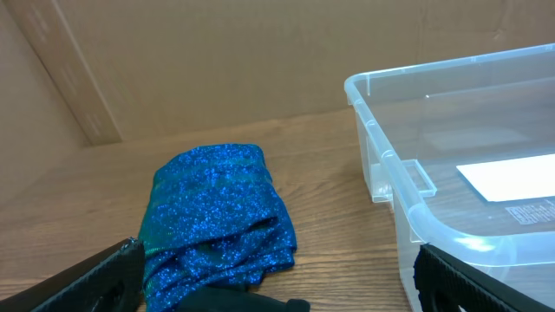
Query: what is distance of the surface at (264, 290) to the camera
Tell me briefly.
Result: Close to 268 mm.
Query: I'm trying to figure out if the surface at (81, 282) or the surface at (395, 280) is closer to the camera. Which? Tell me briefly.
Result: The surface at (81, 282) is closer to the camera.
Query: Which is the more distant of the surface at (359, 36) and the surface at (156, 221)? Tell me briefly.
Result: The surface at (359, 36), by depth.
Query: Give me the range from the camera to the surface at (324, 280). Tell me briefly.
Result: About 266 mm.
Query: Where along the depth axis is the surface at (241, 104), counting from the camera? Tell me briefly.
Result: That's 605 mm.
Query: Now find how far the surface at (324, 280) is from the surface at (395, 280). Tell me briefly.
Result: About 64 mm apart.
